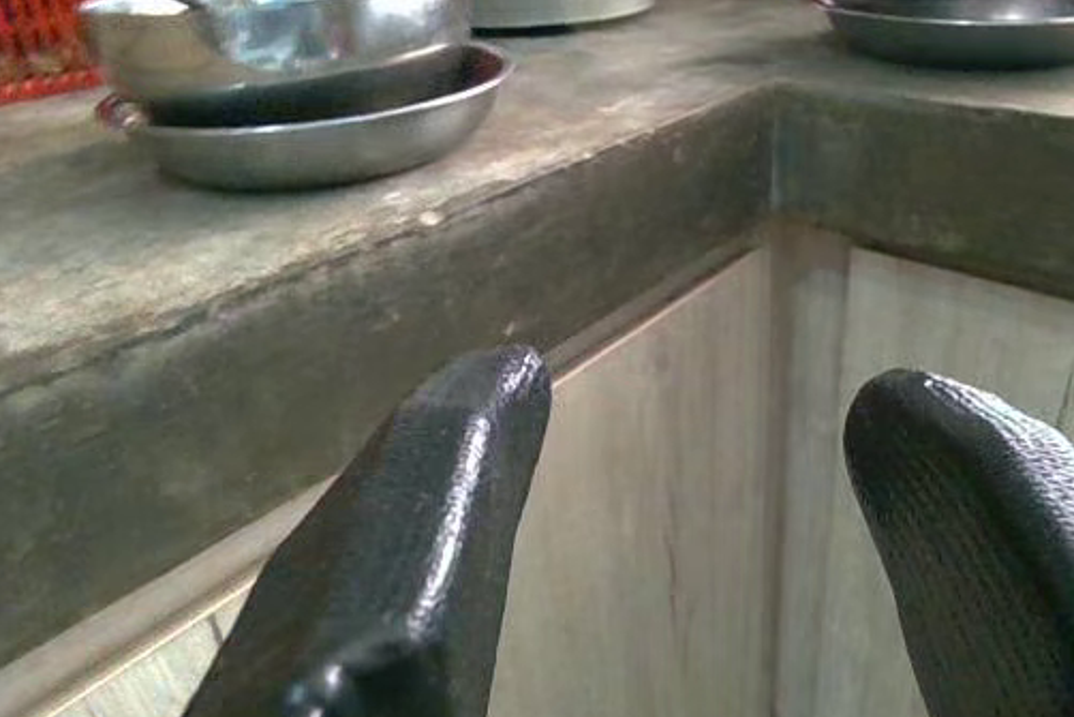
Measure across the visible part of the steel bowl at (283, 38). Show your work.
Actual span ~ 12.9 cm
Edge pixels: (100, 66), (464, 12)
Apparent span = sqrt((464 - 100)**2 + (66 - 12)**2) = 368 px
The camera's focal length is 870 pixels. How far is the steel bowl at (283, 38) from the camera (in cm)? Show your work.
Distance = focal length * actual span / apparent span = 870 * 12.9 / 368 = 30.5 cm
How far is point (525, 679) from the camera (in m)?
0.407
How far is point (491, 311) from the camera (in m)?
0.325
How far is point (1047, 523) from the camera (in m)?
0.066
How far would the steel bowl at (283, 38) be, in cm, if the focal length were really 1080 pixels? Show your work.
Distance = focal length * actual span / apparent span = 1080 * 12.9 / 368 = 37.9 cm
